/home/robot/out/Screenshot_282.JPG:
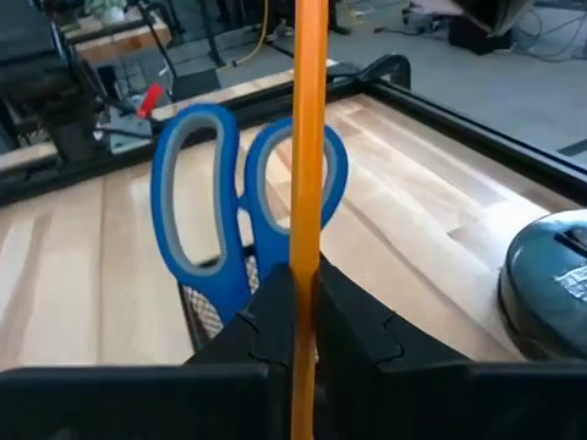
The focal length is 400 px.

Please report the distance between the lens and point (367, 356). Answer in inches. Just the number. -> 2.6
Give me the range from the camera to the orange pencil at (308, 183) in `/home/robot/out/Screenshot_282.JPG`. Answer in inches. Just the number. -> 3.8
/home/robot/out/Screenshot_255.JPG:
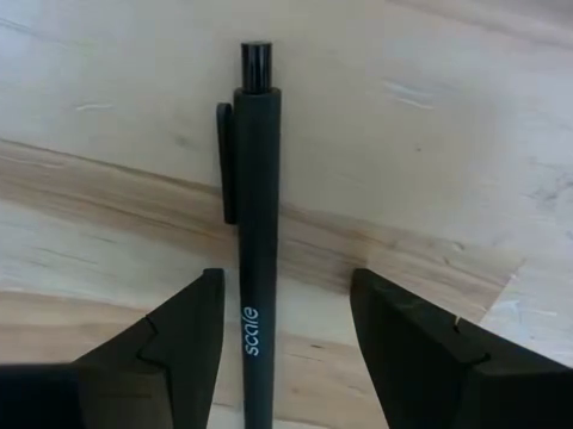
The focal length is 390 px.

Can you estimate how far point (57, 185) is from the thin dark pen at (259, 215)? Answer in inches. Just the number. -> 2.3
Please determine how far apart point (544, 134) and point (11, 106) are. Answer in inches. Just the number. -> 5.3
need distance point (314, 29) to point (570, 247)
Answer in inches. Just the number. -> 3.8
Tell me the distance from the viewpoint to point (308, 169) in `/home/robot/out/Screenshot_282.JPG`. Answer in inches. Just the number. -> 3.8
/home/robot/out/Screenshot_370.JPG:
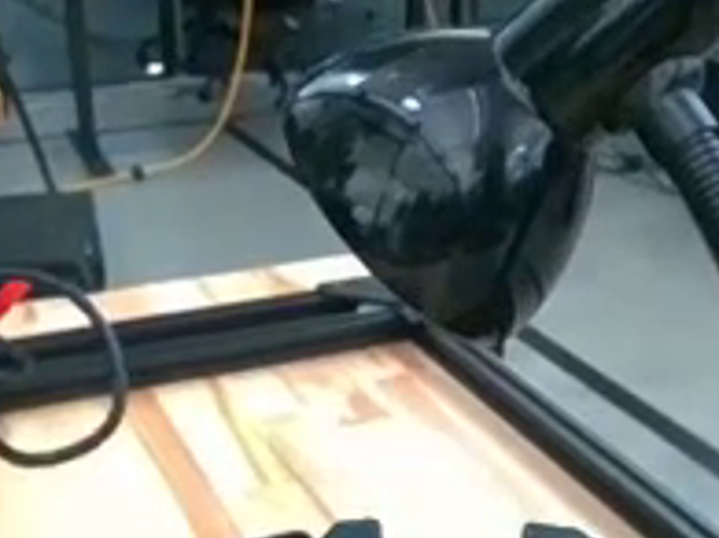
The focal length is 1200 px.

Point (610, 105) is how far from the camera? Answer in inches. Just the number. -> 16.2
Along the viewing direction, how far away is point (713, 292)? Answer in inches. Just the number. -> 125.0
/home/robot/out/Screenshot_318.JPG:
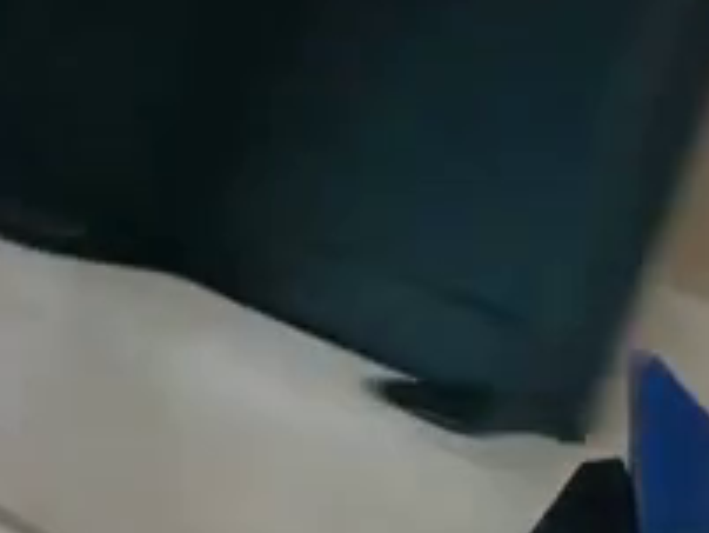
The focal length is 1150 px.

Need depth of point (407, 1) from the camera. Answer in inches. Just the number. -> 8.2
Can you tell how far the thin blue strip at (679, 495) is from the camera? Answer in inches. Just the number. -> 3.5
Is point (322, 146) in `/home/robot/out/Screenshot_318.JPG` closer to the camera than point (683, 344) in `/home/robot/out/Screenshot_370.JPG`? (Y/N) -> Y
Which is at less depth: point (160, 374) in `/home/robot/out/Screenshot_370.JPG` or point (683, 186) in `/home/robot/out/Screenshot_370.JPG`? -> point (683, 186) in `/home/robot/out/Screenshot_370.JPG`
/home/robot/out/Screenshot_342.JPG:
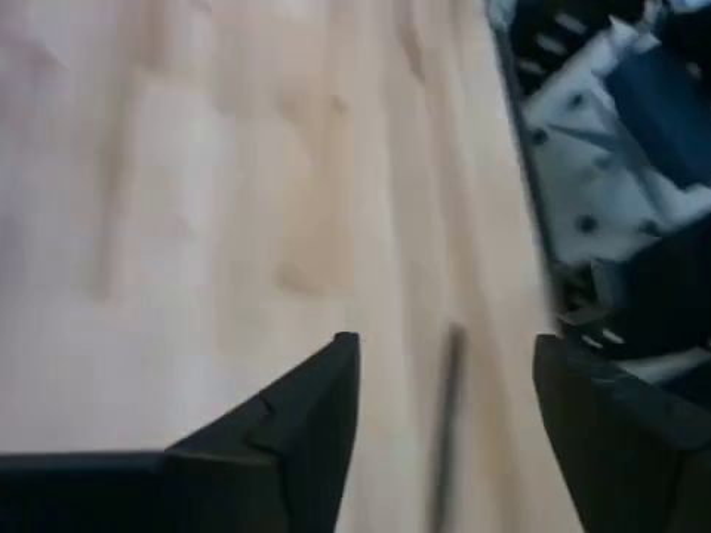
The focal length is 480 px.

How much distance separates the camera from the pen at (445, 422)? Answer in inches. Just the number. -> 12.5
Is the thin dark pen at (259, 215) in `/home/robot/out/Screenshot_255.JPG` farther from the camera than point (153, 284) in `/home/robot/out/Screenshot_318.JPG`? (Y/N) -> N
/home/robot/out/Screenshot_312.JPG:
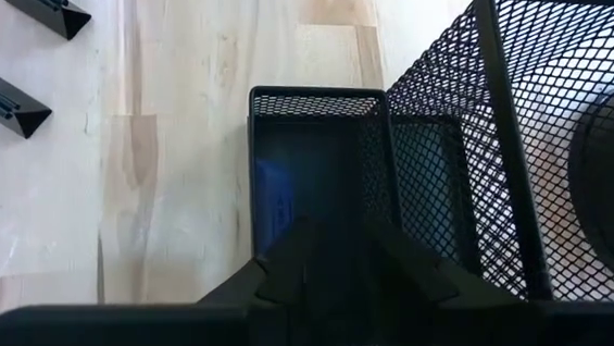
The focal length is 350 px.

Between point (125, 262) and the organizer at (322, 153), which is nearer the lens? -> point (125, 262)
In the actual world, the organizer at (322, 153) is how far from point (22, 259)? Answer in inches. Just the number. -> 4.9
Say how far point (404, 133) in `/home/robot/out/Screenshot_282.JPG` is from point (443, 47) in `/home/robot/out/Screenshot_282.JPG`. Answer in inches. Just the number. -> 131.2
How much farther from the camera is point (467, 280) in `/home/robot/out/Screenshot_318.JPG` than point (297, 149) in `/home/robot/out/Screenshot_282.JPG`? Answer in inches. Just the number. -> 4.0
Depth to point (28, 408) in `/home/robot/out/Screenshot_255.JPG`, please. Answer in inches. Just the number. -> 1.3
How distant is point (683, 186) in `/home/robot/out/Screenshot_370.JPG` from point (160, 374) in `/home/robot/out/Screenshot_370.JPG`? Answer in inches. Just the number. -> 17.7
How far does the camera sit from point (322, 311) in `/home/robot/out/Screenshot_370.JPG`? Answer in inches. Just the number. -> 33.2
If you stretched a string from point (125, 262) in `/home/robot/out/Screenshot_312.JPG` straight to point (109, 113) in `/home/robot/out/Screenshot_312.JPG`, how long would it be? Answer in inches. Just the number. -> 2.4
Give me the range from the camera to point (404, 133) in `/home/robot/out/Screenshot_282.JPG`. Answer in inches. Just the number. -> 16.9
